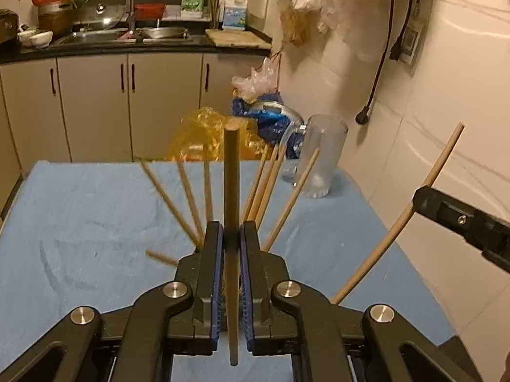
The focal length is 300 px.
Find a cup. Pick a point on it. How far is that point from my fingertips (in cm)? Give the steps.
Where the fingertips would meet: pixel (231, 232), depth ≈ 13.1 cm
Cup: pixel (325, 132), depth ≈ 52.6 cm
Ahead = object depth - fingertip depth = 52.6 - 13.1 = 39.5 cm
Right of the fingertips ≈ 16.8 cm
Down from the fingertips ≈ -7.3 cm
Total distance = sqrt(ahead^2 + right^2 + down^2) = sqrt(39.5^2 + 16.8^2 + (-7.3)^2) = 43.5 cm
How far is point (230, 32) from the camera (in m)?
1.606
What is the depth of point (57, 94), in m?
1.312
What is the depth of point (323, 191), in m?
0.594
